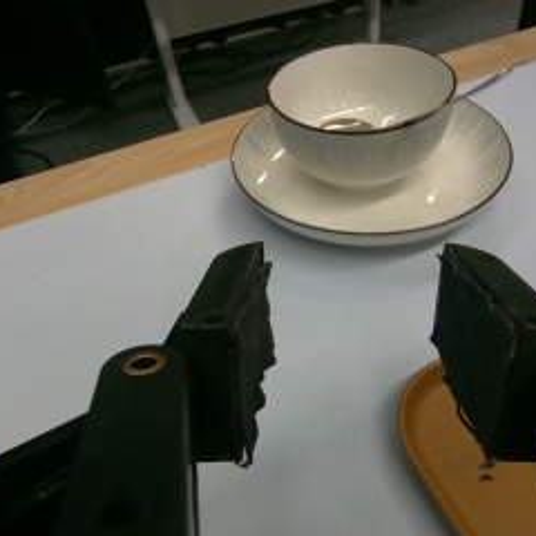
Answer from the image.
Question: How wide is the white bowl located at 383,83 from the gripper's point of view? No need to be exact. Write numbers in words.
Answer: ten centimetres

Question: need distance the spoon located at 494,79 to the white bowl located at 383,83
No need to be exact. Write numbers in words.
Answer: sixteen centimetres

Question: Given the spoon located at 494,79 and the white saucer located at 405,213, return the one closer to the camera.
Answer: the white saucer

